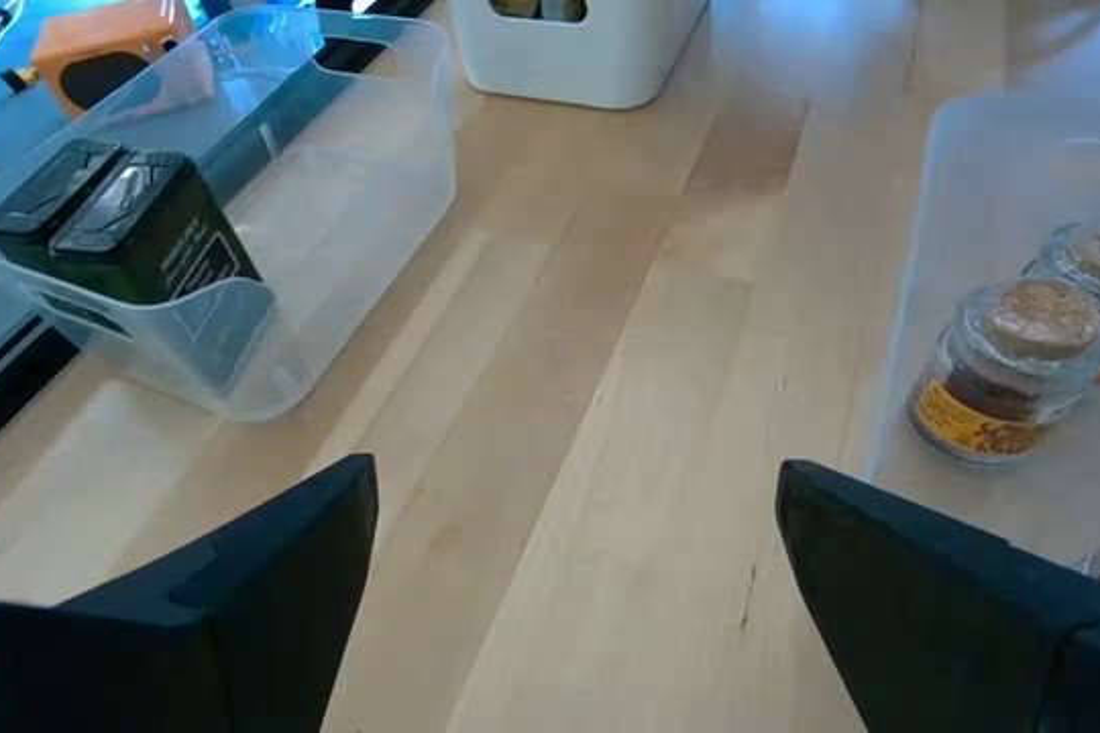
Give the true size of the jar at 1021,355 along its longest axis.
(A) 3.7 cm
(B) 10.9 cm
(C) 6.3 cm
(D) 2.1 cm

(C) 6.3 cm

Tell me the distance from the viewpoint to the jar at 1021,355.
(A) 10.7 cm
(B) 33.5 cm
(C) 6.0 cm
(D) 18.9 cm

(D) 18.9 cm

